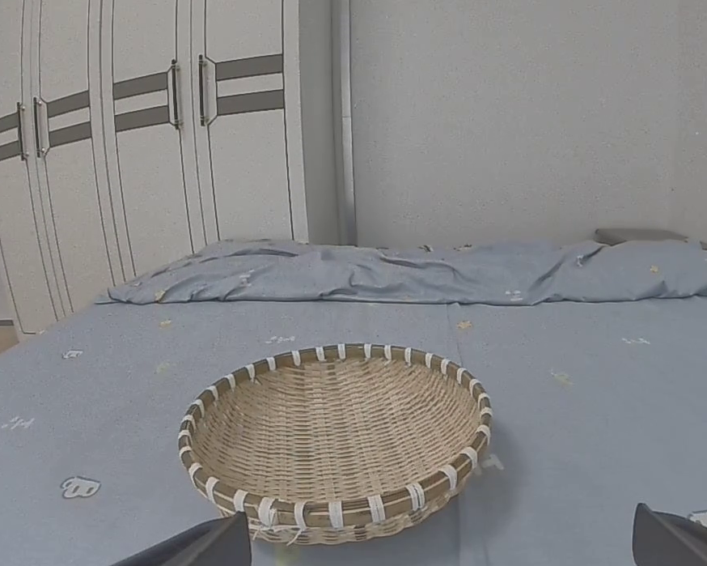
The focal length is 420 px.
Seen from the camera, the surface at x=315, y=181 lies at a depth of 155 centimeters.
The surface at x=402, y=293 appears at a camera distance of 91 centimeters.
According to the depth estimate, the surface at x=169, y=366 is 66 centimeters from the camera.
